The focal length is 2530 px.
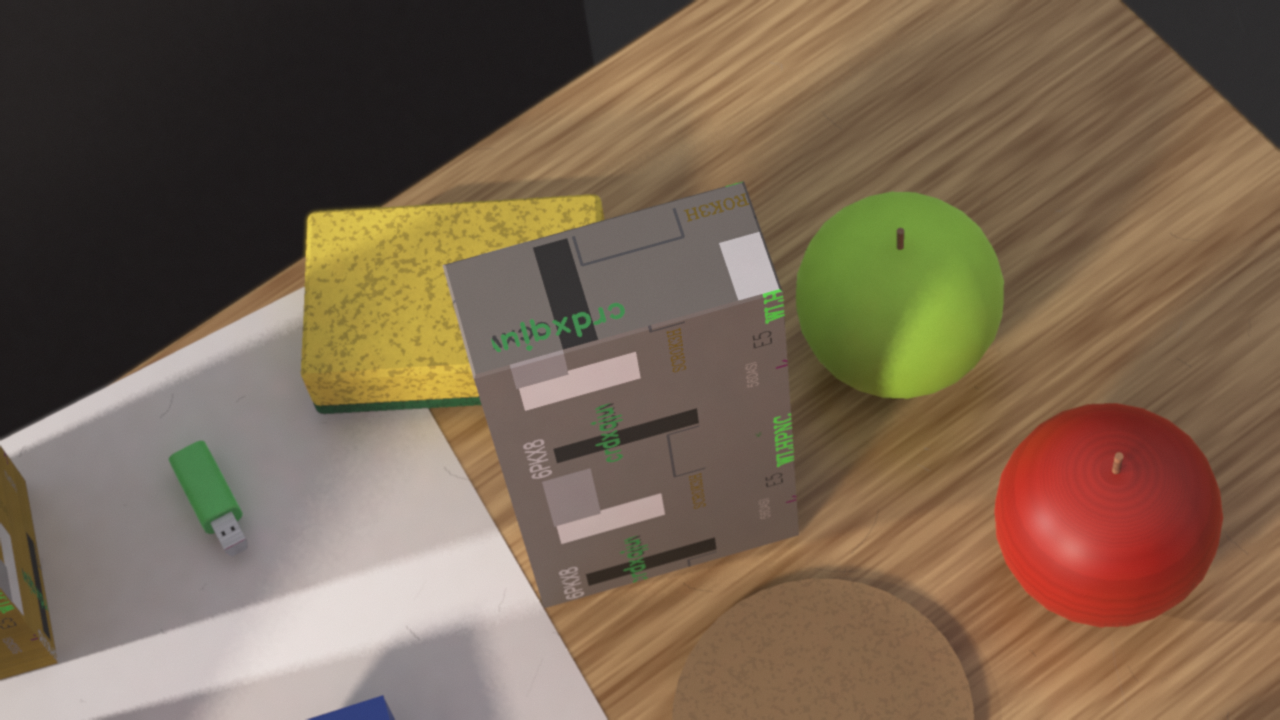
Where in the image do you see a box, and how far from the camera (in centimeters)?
[635, 390], 72.6 centimeters

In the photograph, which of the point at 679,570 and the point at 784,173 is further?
the point at 784,173

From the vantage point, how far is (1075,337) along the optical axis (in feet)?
2.87

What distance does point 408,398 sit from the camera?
2.863ft

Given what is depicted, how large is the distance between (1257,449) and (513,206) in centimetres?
26.7

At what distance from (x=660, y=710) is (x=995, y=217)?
21.7 centimetres

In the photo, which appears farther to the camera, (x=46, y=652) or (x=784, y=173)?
(x=784, y=173)

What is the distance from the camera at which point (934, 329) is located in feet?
2.69

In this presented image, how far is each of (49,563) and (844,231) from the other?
29.3 centimetres

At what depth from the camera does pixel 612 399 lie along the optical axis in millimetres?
727

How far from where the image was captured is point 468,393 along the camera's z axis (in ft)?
2.85

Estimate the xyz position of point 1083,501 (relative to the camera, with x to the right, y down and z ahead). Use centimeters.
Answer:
(13.6, 4.3, 77.5)

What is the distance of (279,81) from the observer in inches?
55.90

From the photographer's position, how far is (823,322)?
831 mm

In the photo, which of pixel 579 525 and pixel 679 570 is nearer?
pixel 579 525

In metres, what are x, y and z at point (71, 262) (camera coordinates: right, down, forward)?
(-0.319, -0.055, 1.422)

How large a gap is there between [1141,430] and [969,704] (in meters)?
0.10

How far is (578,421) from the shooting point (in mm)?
733
